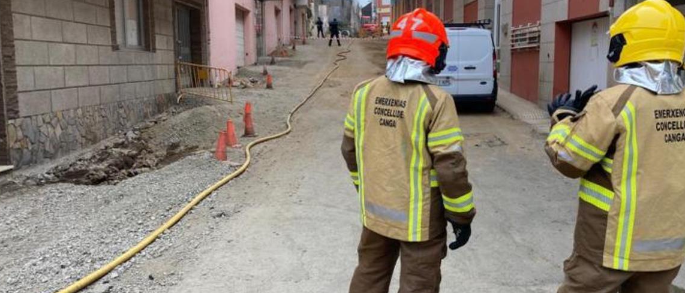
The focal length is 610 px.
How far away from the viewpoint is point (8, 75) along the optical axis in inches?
283

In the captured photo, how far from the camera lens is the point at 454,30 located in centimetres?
1268

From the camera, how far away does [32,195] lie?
6.80 m

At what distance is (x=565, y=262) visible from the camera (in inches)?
113

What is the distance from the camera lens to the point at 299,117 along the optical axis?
12.6 meters

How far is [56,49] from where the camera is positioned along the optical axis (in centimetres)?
822

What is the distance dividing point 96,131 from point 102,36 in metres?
1.53

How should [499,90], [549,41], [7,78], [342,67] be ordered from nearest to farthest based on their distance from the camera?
1. [7,78]
2. [549,41]
3. [499,90]
4. [342,67]

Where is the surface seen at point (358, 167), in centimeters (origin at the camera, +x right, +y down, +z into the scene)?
(9, 11, 319)

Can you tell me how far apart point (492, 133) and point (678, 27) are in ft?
27.7

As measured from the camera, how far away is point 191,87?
14.5 metres

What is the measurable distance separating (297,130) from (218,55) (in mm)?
6924

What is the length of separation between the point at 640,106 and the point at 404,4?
4256 cm

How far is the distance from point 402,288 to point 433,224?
348mm

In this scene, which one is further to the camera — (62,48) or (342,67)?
(342,67)

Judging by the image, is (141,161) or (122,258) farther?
(141,161)

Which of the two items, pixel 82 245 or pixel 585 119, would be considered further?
pixel 82 245

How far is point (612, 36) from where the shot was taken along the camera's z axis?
2686 millimetres

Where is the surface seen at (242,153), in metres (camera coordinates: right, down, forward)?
(-1.45, 0.10, 8.80)

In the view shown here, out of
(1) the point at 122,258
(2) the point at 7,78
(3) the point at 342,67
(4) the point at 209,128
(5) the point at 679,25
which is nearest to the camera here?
(5) the point at 679,25

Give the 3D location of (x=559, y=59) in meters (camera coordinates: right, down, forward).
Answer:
(4.42, -1.77, 12.43)

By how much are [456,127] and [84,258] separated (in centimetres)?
334

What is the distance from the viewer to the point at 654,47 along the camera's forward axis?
8.27 feet
